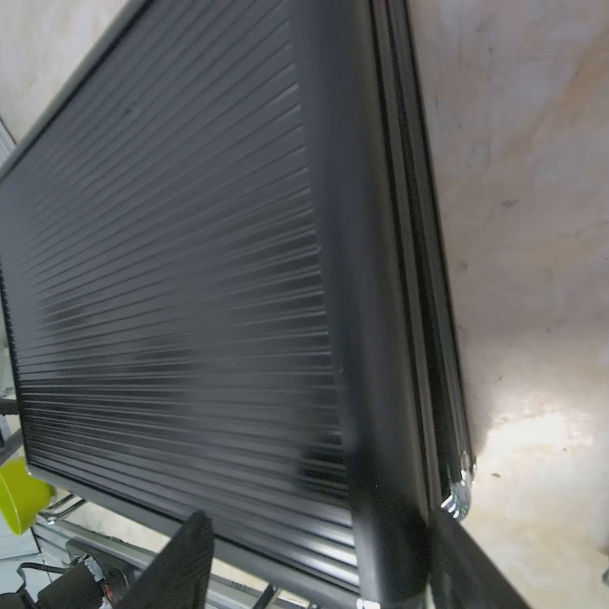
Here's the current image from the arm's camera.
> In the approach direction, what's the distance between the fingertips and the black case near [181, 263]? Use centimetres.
I'd say 5.9 cm.
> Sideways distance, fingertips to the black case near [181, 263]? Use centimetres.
Just about 5.3 cm left.
